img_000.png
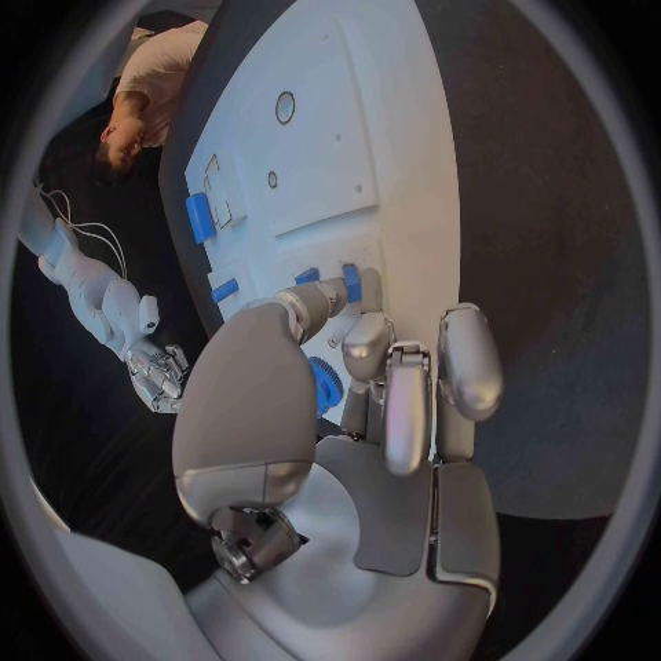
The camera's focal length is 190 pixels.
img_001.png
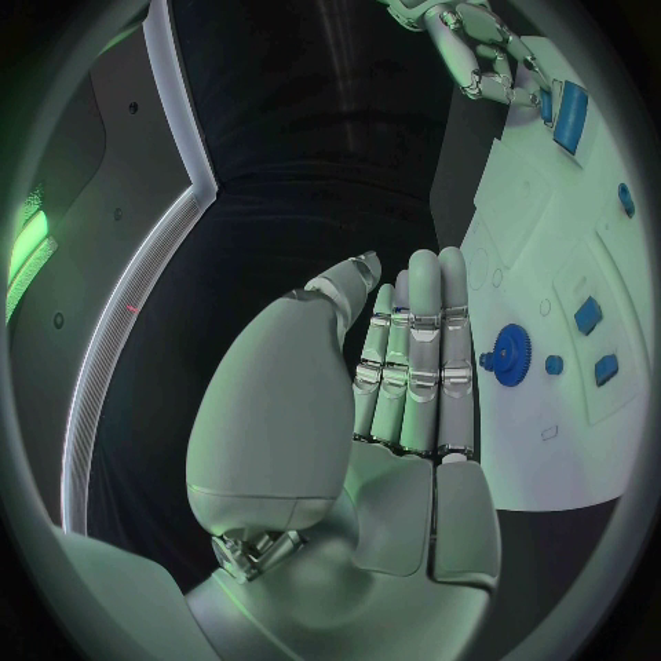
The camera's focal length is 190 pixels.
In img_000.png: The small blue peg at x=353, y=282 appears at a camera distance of 0.124 meters.
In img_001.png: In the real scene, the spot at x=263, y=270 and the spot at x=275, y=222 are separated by 0.299 meters, point to point.
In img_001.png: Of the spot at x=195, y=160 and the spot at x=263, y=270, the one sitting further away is the spot at x=195, y=160.
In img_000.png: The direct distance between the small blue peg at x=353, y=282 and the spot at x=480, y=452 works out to 0.184 meters.
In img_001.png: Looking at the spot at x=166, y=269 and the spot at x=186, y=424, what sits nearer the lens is the spot at x=186, y=424.
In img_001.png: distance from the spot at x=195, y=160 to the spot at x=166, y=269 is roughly 0.859 meters
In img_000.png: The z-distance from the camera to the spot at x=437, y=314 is 0.118 meters.
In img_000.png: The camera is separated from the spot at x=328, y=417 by 0.268 meters.
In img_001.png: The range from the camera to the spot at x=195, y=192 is 1.185 meters.
